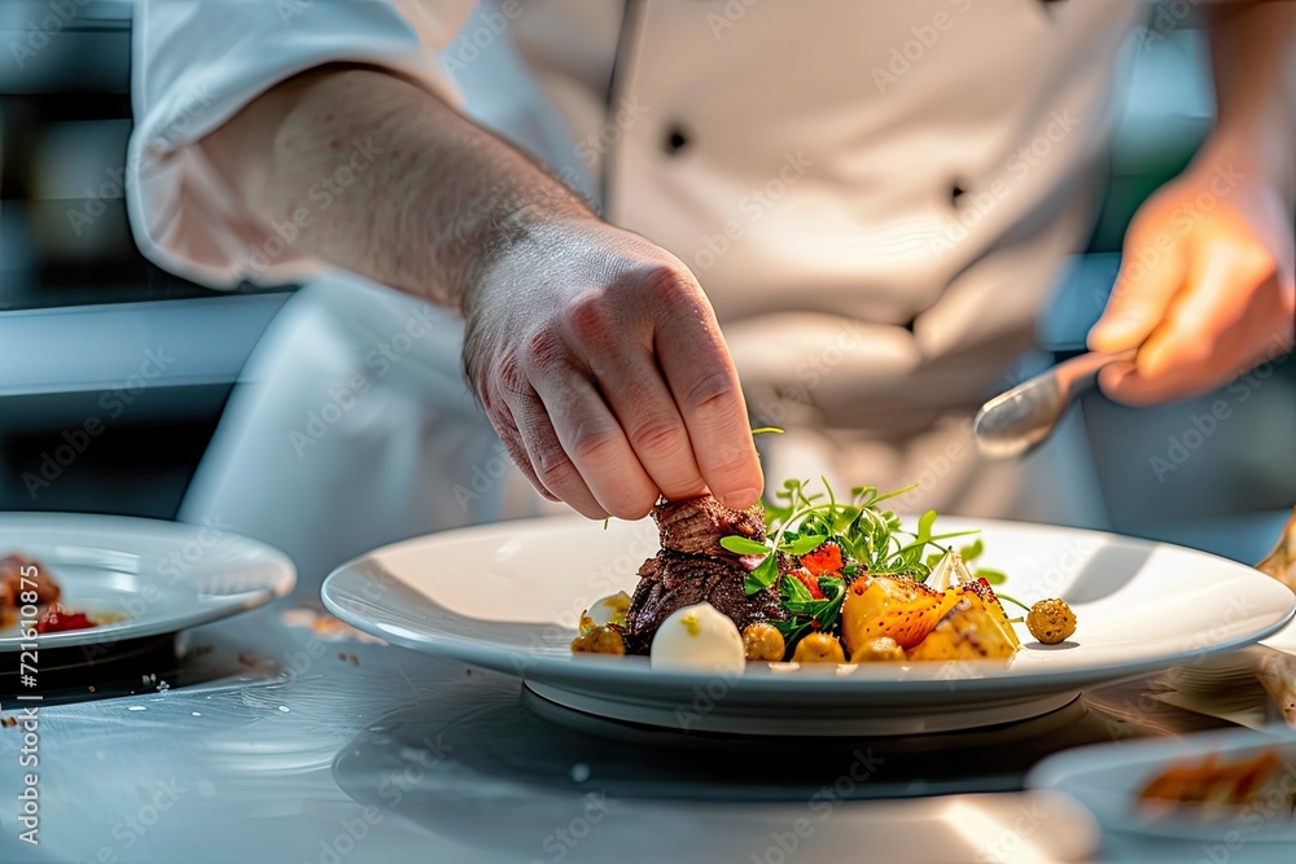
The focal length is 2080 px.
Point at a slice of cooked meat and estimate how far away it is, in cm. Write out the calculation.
Position in the image: (690, 590)
Edge pixels: (630, 600), (771, 588)
Apparent size = √((771 − 630)² + (600 − 588)²) = 142 px
Actual size ≈ 4.7 cm
Depth = focal length × actual size / apparent size = 2080 × 4.7 / 142 = 68.8 cm
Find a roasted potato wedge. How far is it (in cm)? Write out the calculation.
Position in the image: (892, 610)
Edge pixels: (841, 618), (958, 600)
Apparent size = √((958 − 841)² + (618 − 600)²) = 118 px
Actual size ≈ 3.7 cm
Depth = focal length × actual size / apparent size = 2080 × 3.7 / 118 = 65.2 cm
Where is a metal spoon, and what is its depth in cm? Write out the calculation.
Position in the image: (1036, 406)
Edge pixels: (977, 447), (1135, 350)
Apparent size = √((1135 − 977)² + (447 − 350)²) = 185 px
Actual size ≈ 7.3 cm
Depth = focal length × actual size / apparent size = 2080 × 7.3 / 185 = 82.1 cm
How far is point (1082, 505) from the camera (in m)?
1.060
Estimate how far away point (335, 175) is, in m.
0.835
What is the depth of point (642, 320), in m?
0.662
